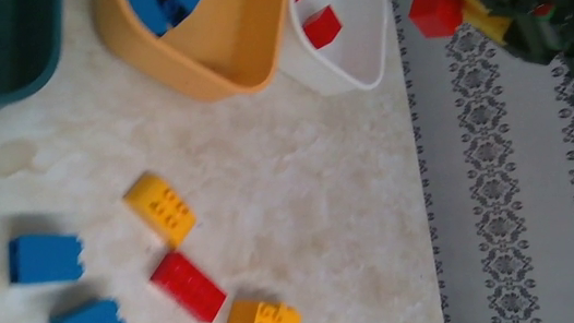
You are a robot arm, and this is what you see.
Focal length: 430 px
Prompt: Moving the longer red lego at (176, 275) toward the yellow-orange lego at (152, 198): up or down, as seen in the picture?
Response: up

Prompt: Is the longer red lego at (176, 275) narrow enough for a parallel gripper with a 2 cm stroke?
Response: no

Prompt: If the gripper fingers can only open to 7 cm, is the yellow-orange lego at (152, 198) narrow enough to fit between them?
Response: yes

Prompt: With the wrist camera held in place, toward which side should the longer red lego at (176, 275) be moved to centre it horizontally in the image?
Response: right

